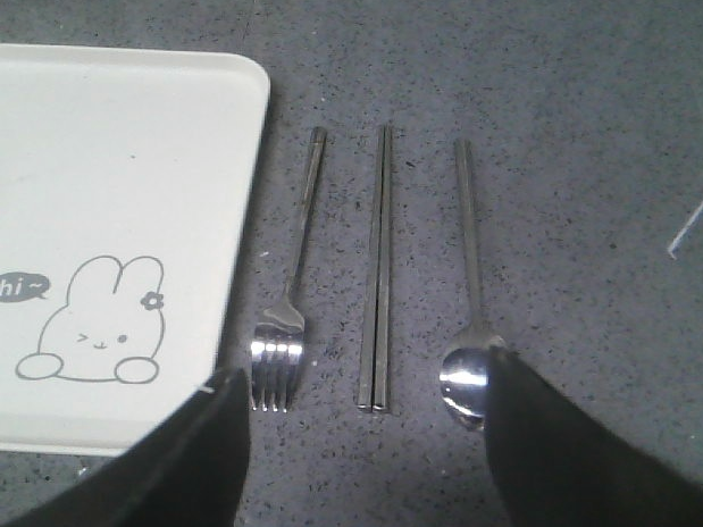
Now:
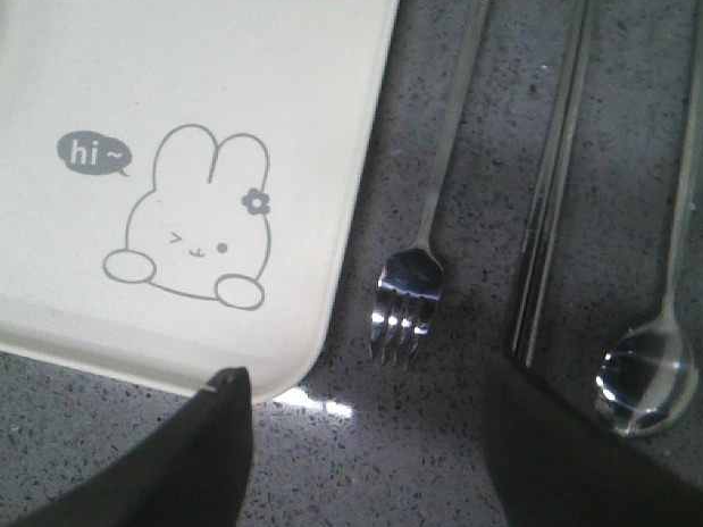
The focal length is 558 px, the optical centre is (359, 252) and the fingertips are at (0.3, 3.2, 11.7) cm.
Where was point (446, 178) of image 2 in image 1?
[301, 261]
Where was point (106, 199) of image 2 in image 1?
[25, 318]
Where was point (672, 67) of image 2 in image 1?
[448, 182]
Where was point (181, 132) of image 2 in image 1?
[92, 262]
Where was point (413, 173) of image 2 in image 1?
[279, 265]
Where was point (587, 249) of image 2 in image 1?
[415, 296]
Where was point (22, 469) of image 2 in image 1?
out of view
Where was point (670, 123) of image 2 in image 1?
[454, 212]
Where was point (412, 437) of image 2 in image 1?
[298, 468]
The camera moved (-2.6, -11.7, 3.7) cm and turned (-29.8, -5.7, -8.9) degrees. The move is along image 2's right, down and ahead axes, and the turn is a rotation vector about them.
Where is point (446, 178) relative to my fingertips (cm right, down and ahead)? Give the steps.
Same point in image 1: (301, 261)
Lens distortion: small
With the camera's turn undone = (301, 261) rotated by (29.8, 5.7, 8.9) degrees = (378, -60)
Shift in y = -60 - 178 = -238 px
Pixels from centre = -60 - 252 = -312 px
Depth = (focal length * move down - pixels from centre * move ahead) / shift = (558 * (-11.7) - (-312) * 3.7) / (-238) = (-6528.6 - (-1154.4)) / (-238) = -5374.2 / (-238) = 22.6 cm
Right of the camera = (x - centre x) * depth / focal length = (446 - 359) * 22.6 / 558 = 3.5 cm
Down from the camera = (y - centre y) * depth / focal length = (178 - 252) * 22.6 / 558 = -3.0 cm
Offset = (right, down, depth) - fingertips = (3.5, -3.0, 22.6) - (0.3, 3.2, 11.7) = (3.2, -6.2, 10.9) cm
Between the fingers? no
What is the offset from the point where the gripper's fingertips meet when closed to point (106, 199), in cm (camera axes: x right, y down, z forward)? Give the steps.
Same point in image 1: (25, 318)
Lens distortion: small
With the camera's turn undone = (25, 318) rotated by (29.8, 5.7, 8.9) degrees = (85, -33)
Shift in y = -33 - 199 = -232 px
Pixels from centre = -33 - 252 = -285 px
Depth = (focal length * move down - pixels from centre * move ahead) / shift = (558 * (-11.7) - (-285) * 3.7) / (-232) = (-6528.6 - (-1054.5)) / (-232) = -5474.1 / (-232) = 23.6 cm
Right of the camera = (x - centre x) * depth / focal length = (106 - 359) * 23.6 / 558 = -10.7 cm
Down from the camera = (y - centre y) * depth / focal length = (199 - 252) * 23.6 / 558 = -2.2 cm
Offset = (right, down, depth) - fingertips = (-10.7, -2.2, 23.6) - (0.3, 3.2, 11.7) = (-11.0, -5.4, 11.9) cm
Between the fingers? no
